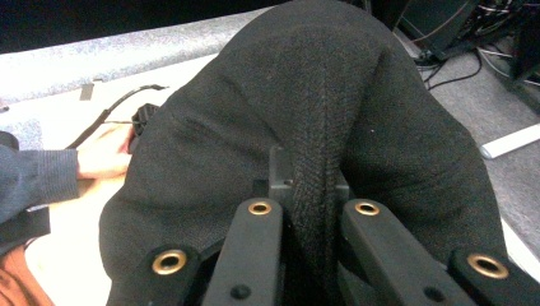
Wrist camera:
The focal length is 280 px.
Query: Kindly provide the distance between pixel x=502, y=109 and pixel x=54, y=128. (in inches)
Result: It's about 72.5 in.
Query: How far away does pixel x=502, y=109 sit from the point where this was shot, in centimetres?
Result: Roughly 140.8 cm.
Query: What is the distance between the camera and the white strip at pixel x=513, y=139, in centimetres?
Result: It's roughly 127.7 cm from the lens.
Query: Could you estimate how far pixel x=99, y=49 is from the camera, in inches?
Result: The depth is 58.4 in.
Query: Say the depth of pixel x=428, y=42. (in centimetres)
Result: Depth: 150.6 cm.
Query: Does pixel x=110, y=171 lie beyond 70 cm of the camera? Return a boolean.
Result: False
